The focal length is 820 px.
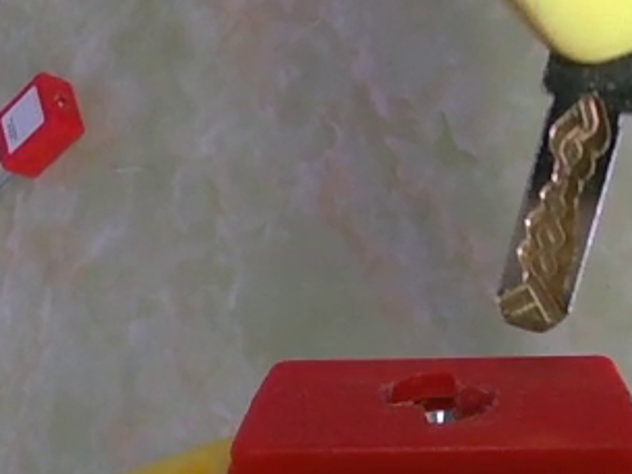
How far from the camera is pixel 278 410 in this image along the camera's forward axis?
3.25 inches

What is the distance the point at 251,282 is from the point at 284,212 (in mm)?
35

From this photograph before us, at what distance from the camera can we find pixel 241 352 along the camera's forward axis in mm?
368

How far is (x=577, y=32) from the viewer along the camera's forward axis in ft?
0.218

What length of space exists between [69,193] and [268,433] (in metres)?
0.409

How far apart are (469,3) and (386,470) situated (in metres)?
0.289

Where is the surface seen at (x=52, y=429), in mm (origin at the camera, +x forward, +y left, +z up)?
(432, 128, -95)

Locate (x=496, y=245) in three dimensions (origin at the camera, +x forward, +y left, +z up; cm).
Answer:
(30.2, -6.8, -0.3)

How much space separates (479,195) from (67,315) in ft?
0.781

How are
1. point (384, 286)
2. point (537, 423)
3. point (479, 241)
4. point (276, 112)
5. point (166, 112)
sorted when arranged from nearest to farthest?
point (537, 423), point (479, 241), point (384, 286), point (276, 112), point (166, 112)

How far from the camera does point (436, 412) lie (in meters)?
0.081

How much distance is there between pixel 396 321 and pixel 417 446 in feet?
0.823

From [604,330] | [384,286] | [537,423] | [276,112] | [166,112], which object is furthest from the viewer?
[166,112]

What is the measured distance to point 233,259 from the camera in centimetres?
38.2

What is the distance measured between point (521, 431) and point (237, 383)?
0.300m

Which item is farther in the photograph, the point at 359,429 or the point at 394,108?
the point at 394,108

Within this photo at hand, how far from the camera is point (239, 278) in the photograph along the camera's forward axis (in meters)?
0.377

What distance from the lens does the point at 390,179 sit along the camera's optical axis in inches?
13.28

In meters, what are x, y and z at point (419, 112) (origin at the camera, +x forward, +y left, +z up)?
(0.335, -0.043, 0.052)

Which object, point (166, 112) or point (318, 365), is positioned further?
point (166, 112)

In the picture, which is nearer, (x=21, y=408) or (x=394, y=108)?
(x=394, y=108)

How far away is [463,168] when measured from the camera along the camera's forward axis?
0.317 meters

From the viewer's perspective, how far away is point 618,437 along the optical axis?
7.1 cm
